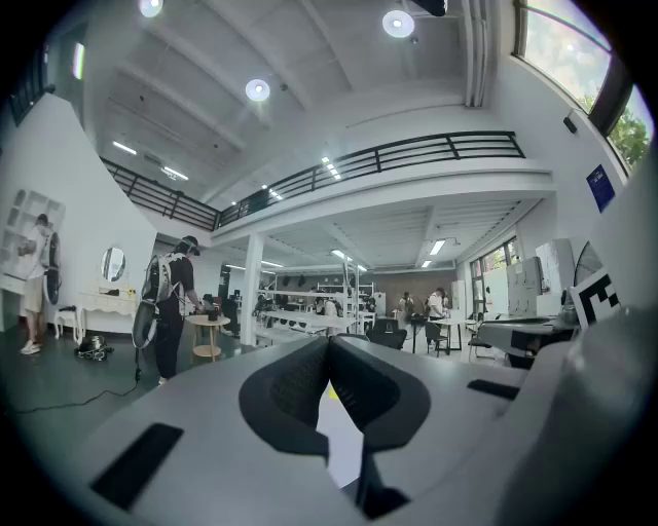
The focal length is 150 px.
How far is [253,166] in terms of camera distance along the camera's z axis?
461.8cm

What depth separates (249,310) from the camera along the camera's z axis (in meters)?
3.001

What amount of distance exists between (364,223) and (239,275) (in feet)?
20.145

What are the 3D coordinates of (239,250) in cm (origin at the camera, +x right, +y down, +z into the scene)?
(-337.5, -30.8, 552.5)

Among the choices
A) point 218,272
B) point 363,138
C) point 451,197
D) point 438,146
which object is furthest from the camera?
point 218,272

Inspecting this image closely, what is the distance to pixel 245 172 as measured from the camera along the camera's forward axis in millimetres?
4799

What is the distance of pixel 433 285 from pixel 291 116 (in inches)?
322.28

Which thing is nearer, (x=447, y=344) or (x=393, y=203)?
(x=393, y=203)

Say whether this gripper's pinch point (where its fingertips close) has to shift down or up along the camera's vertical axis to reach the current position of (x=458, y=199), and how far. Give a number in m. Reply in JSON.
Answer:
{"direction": "up", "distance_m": 0.893}

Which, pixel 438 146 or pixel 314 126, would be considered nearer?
pixel 438 146

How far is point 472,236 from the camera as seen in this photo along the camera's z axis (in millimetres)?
3576

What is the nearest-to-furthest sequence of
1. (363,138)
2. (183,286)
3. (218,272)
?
(183,286) < (363,138) < (218,272)

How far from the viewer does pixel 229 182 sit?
5204mm

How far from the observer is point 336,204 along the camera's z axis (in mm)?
2500

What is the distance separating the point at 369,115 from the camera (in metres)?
3.019

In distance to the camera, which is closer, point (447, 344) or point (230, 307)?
point (447, 344)

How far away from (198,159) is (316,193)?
6360 mm

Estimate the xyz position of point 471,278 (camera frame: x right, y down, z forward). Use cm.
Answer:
(596.3, 86.1, 508.3)

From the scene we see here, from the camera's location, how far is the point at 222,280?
228.94 inches

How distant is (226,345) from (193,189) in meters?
8.221

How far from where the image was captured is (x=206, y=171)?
17.995 feet

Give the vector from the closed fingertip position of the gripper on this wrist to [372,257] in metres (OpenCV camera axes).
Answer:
(1.758, -0.087, 5.811)

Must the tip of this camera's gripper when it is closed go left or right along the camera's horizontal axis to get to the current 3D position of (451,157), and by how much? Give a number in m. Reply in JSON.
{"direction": "right", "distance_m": 2.096}

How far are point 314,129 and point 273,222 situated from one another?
3.035 metres

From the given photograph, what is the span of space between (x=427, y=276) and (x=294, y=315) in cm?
602.1

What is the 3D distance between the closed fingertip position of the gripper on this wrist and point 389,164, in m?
3.133

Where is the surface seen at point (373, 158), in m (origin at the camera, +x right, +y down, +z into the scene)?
(0.882, -1.891, 2.607)
